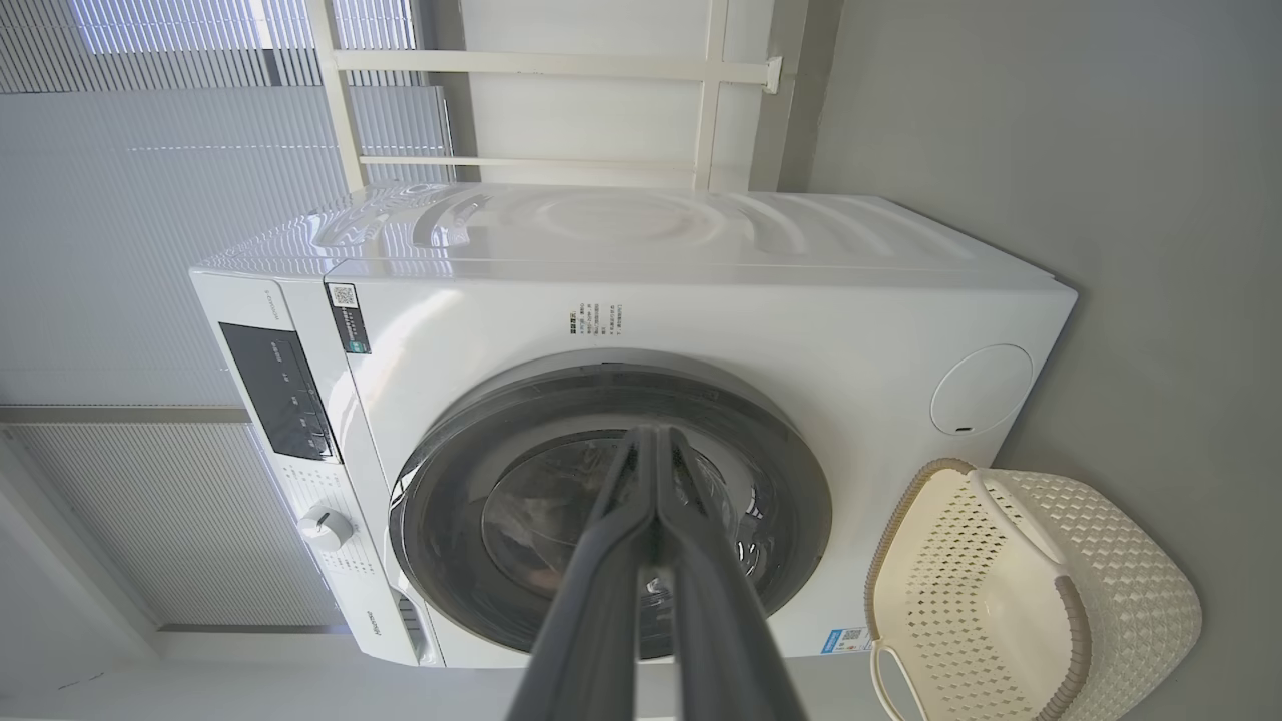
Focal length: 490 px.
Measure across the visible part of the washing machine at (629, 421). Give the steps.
True size ≈ 74.9 cm
Edge pixels: (259, 430), (1016, 413)
Size in pixels = √((1016 - 259)² + (430 - 413)²) = 757 px
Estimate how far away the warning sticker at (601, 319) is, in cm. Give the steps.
True size ≈ 4.5 cm
Edge pixels: (569, 319), (622, 319)
Size in pixels = 622 - 569 = 53 px
Depth = focal length × true size / size in pixels = 490 × 4.5 / 53 = 41.6 cm
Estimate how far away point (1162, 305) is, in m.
0.374
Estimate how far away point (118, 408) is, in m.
1.240
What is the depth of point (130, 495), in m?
1.379
